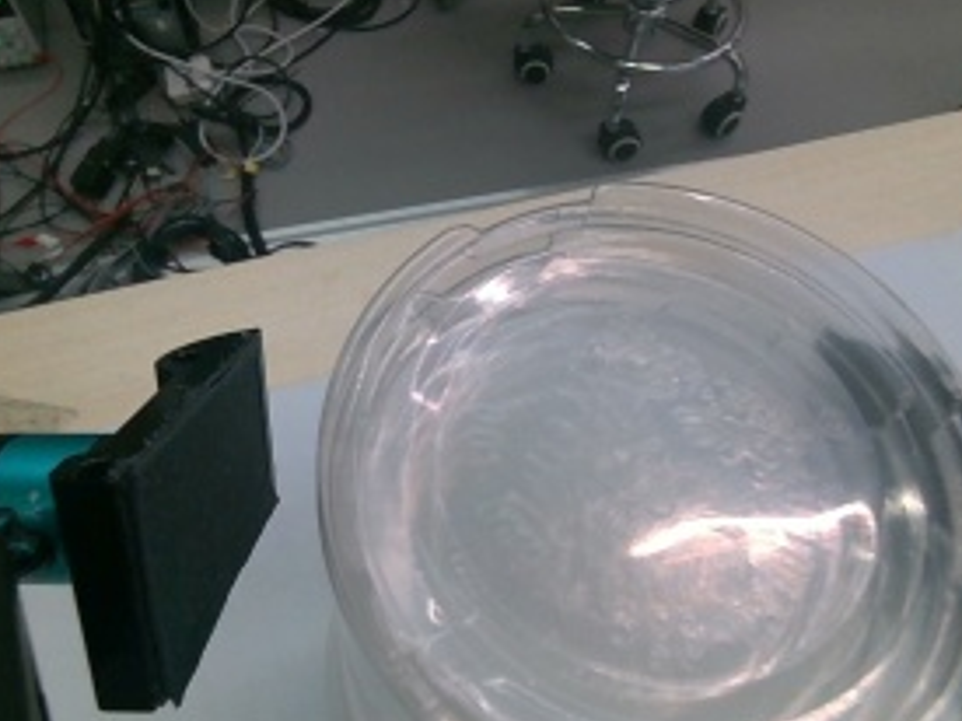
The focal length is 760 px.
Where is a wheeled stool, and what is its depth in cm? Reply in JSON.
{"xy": [655, 22], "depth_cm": 118.3}
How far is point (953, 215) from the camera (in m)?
0.342
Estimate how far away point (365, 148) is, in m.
1.211
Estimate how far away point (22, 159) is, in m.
1.177
